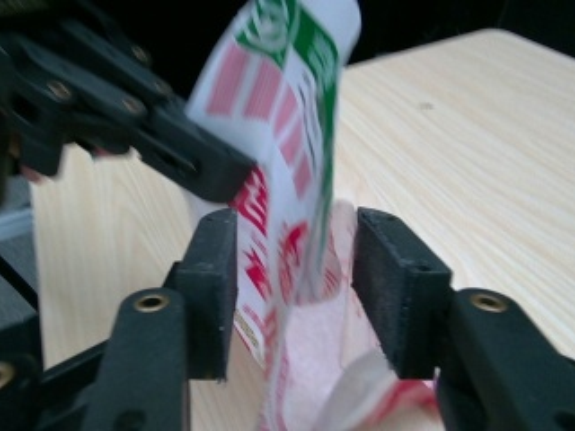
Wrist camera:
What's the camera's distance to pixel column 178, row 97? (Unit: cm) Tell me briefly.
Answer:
Pixel column 178, row 97 sits 14.6 cm from the camera.
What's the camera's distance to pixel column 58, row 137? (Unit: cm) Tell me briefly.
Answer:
Pixel column 58, row 137 sits 12.2 cm from the camera.
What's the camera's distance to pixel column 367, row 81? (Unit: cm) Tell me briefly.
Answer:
Pixel column 367, row 81 sits 44.3 cm from the camera.
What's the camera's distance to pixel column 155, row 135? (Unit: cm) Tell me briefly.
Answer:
Pixel column 155, row 135 sits 13.1 cm from the camera.
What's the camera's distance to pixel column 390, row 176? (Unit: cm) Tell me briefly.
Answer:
Pixel column 390, row 176 sits 33.2 cm from the camera.
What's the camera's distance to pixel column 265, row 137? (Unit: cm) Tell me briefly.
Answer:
Pixel column 265, row 137 sits 13.2 cm from the camera.
